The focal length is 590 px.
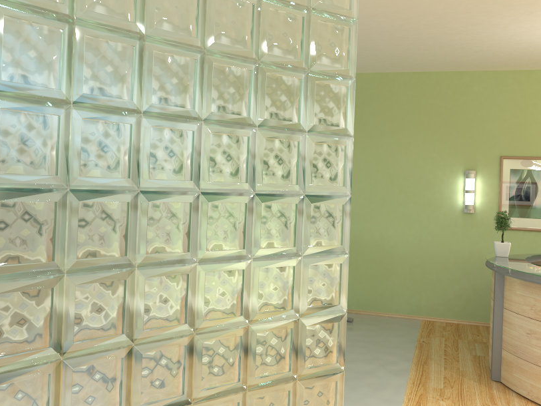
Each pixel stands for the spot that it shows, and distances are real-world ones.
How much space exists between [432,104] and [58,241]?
755cm

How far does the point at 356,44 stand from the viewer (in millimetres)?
1998

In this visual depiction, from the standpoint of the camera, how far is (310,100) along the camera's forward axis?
1904mm

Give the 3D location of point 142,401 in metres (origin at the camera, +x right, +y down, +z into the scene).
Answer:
(-0.34, 0.52, 1.58)

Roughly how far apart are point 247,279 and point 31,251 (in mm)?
664

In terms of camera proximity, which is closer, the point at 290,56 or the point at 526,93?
the point at 290,56

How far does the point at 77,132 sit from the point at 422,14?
4.87 metres

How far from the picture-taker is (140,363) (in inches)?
61.6

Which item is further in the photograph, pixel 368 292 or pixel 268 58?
pixel 368 292

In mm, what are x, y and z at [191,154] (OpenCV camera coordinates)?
(-220, -137, 1652)

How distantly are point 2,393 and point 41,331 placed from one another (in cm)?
15

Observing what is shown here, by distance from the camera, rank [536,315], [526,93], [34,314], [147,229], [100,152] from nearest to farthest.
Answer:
[34,314] → [100,152] → [147,229] → [536,315] → [526,93]

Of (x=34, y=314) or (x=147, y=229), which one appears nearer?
(x=34, y=314)

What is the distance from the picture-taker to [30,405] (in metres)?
1.36

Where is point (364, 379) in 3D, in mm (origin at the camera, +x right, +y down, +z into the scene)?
(905, 1683, 5700)

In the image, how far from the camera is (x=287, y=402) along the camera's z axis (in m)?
1.92

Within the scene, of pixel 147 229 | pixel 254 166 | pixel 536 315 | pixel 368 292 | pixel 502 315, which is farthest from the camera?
pixel 368 292

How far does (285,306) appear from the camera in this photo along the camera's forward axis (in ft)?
6.19

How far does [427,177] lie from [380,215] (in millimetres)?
861

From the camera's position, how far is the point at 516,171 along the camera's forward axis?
795cm

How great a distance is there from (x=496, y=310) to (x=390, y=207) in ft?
9.57

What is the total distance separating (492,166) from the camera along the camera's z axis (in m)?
8.04

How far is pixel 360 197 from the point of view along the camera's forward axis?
8.57 m
